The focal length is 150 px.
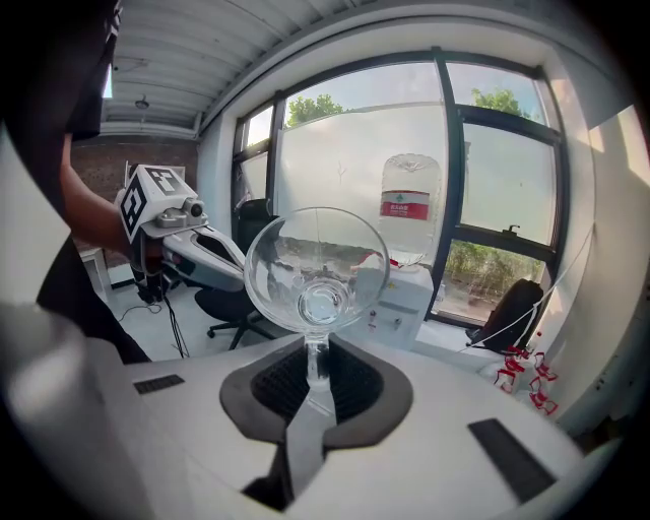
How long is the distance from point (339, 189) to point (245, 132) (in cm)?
206.2

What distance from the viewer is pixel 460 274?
919 mm

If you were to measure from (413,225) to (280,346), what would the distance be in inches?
23.24

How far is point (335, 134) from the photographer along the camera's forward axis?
47.09 inches

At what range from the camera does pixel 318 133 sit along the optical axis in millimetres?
1281

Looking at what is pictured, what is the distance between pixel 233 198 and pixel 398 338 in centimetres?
273.7

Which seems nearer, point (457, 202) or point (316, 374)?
point (316, 374)

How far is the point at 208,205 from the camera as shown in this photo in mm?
2107

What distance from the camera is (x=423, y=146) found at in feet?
2.816

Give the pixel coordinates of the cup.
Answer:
(316,269)

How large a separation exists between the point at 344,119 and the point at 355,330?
1.672m

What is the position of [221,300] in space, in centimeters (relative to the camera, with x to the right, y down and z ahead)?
(-73.4, 30.9, 96.3)

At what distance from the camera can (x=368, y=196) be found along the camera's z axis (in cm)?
117.9

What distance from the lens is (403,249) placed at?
22.31 inches

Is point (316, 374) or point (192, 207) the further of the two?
point (192, 207)

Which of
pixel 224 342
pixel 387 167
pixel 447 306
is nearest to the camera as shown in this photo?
pixel 387 167

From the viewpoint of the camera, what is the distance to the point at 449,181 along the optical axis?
0.755 m

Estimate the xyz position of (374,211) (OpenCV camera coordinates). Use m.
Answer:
(0.403, -0.367, 1.176)
